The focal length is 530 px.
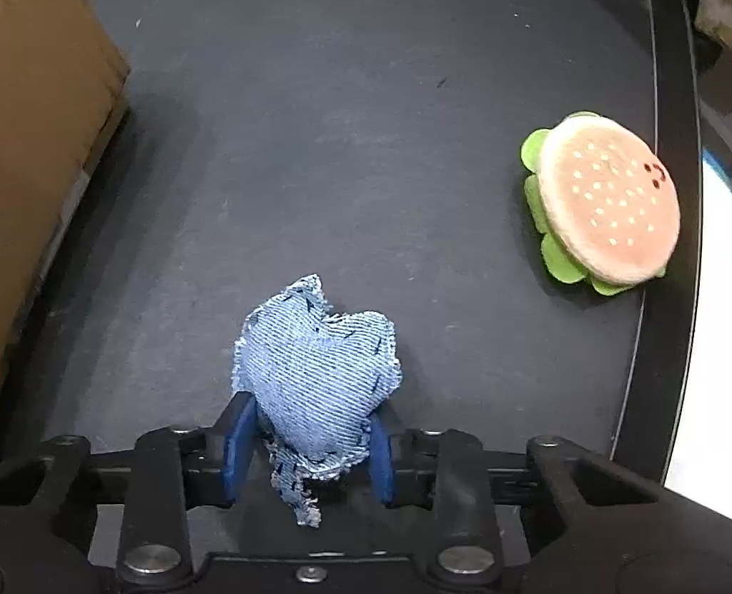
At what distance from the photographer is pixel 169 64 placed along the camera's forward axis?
21.3cm

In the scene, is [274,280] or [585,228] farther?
[274,280]

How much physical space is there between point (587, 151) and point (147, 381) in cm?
17.0

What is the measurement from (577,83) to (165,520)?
21.9 cm

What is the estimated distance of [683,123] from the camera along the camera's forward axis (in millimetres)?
173

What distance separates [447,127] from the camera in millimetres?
199

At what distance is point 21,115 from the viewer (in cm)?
13.5

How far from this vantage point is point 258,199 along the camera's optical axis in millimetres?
193

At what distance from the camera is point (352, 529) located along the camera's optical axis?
16.0cm

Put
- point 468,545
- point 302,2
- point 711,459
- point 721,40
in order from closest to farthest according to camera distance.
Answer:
point 468,545 < point 711,459 < point 302,2 < point 721,40

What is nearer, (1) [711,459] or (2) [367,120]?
(1) [711,459]

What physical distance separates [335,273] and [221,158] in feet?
0.218

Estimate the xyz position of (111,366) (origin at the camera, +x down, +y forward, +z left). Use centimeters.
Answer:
(2.6, 17.6, 9.1)

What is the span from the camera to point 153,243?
0.189 metres

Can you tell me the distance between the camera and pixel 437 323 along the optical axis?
179 mm

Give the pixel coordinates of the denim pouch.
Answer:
(317, 372)

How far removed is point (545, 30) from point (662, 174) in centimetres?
9.7

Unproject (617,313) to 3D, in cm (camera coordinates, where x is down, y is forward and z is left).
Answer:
(0.7, 17.8, -9.2)

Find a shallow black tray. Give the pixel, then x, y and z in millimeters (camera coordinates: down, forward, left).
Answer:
[677,106], at (-75, 180, -129)
